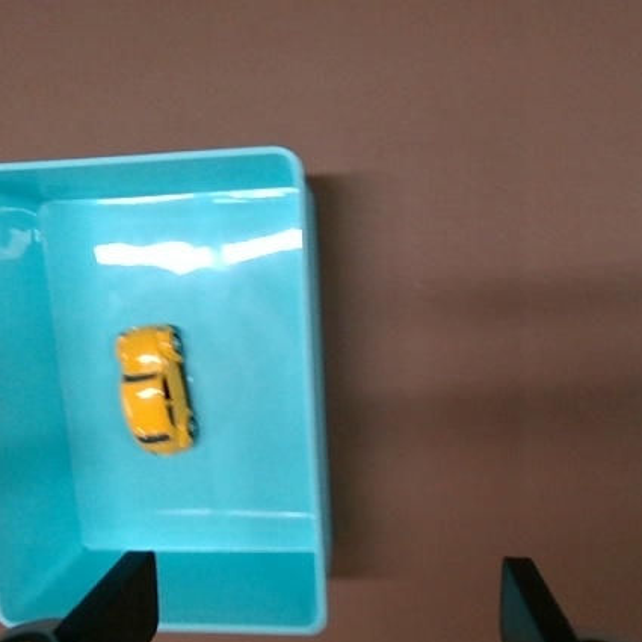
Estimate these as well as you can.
How should I move, left or right, to get my gripper in line with the turquoise bin seen at (62, 256)? Reply in plain English.
left

How far do the arm's fingertips sit from the yellow beetle car seen at (156, 407)? A rough figure will do. Reply in plain English.
About 33 centimetres.

How much up-down offset separates the turquoise bin seen at (62, 256) from the TCP's approach line in the tool frame? A rough figure will do. Reply in plain English.
Moving 13 centimetres up aligns it.

How far must the end effector move forward until its tips are level with the turquoise bin seen at (62, 256)? A rough figure will do. Reply in plain English.
32 centimetres or so.

